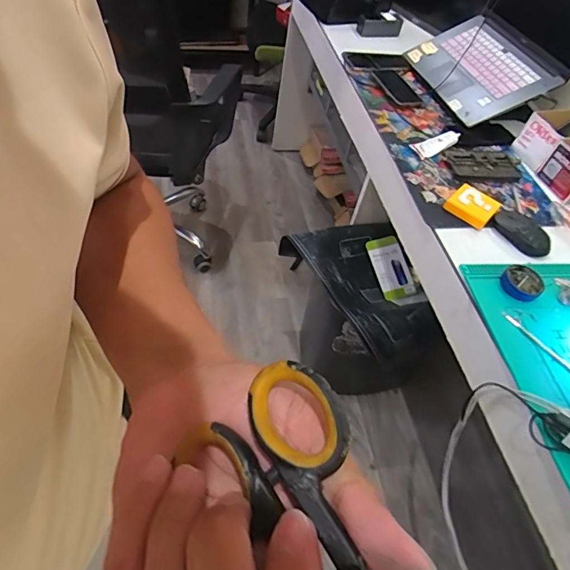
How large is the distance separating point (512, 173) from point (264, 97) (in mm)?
1529

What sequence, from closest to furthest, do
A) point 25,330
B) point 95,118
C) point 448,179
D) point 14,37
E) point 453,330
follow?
point 14,37, point 25,330, point 95,118, point 453,330, point 448,179

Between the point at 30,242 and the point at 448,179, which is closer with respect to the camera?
the point at 30,242

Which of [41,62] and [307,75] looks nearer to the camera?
[41,62]

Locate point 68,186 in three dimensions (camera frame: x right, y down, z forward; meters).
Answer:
(-0.100, -0.046, 0.194)

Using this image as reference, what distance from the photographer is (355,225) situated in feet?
3.885

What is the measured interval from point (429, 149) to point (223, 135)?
25.52 inches

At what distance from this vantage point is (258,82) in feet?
7.344

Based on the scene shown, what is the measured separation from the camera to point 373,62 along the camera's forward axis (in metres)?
1.119

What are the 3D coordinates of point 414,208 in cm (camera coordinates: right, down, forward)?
(24.8, -15.0, 86.0)

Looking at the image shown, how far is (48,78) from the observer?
182 mm

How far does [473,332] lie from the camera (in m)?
0.761

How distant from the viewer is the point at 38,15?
0.170 metres

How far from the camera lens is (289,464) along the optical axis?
0.568 ft

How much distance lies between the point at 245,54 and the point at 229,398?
245.4 centimetres

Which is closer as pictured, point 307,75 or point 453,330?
point 453,330

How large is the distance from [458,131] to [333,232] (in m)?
0.376

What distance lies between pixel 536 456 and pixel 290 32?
1515 millimetres

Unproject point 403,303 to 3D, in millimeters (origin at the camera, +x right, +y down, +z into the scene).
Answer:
(293, 43, 1128)

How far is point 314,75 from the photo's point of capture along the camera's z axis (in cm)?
166.2

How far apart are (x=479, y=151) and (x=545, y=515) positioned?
677 millimetres

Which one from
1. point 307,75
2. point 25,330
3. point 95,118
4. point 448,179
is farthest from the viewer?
point 307,75

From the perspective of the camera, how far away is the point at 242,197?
1.863 metres
